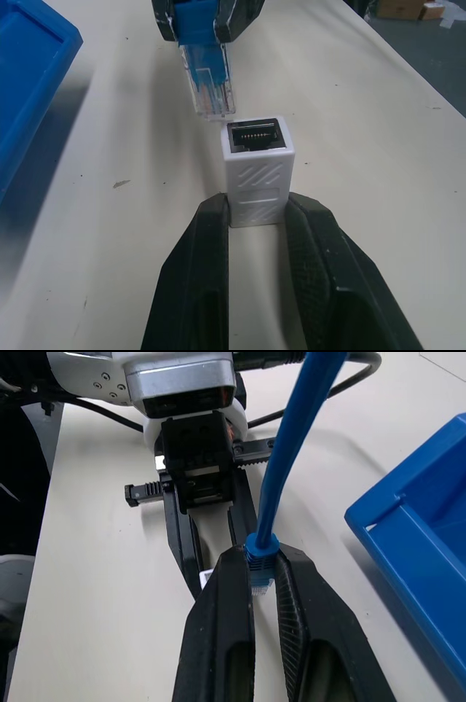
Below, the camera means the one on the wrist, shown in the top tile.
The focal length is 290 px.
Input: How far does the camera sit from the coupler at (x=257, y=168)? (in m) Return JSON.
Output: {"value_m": 0.084}
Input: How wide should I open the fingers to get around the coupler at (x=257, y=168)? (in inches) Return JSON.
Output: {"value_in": 0.8}
